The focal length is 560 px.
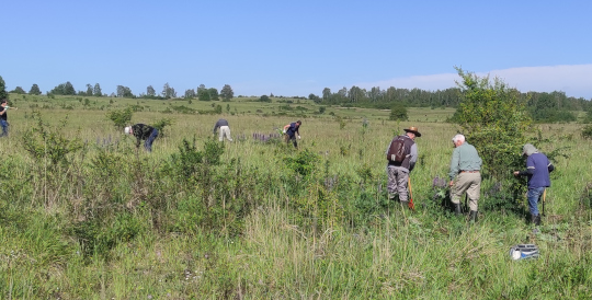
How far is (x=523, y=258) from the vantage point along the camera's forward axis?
19.0ft

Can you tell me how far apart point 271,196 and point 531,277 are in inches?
166

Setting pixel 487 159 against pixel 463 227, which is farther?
pixel 487 159

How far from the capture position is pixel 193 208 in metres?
7.38

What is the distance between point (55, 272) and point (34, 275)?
27 cm

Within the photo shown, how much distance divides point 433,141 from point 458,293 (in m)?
17.2

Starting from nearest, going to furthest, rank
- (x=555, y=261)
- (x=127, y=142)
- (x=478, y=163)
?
(x=555, y=261) < (x=478, y=163) < (x=127, y=142)

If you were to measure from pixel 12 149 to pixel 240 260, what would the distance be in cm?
888

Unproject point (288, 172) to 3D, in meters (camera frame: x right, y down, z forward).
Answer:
(-0.08, 0.38, 9.35)

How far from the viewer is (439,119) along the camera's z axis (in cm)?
5838

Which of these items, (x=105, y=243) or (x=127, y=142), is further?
(x=127, y=142)

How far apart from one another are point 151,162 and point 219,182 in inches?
178

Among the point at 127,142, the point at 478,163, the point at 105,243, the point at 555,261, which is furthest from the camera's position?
the point at 127,142

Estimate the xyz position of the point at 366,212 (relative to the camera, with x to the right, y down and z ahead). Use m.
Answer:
(1.03, 0.91, 7.98)

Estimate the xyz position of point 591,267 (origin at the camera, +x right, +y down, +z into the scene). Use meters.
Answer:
(2.80, 1.12, 4.90)

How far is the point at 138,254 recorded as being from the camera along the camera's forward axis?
642 cm

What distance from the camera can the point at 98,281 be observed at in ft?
18.9

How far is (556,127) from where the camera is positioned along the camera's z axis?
120ft

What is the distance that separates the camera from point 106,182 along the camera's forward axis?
857cm

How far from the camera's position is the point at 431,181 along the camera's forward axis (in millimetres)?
11446

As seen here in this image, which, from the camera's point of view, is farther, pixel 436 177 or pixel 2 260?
pixel 436 177

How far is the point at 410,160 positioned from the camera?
8923 mm

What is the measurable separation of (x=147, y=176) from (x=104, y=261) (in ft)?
7.85
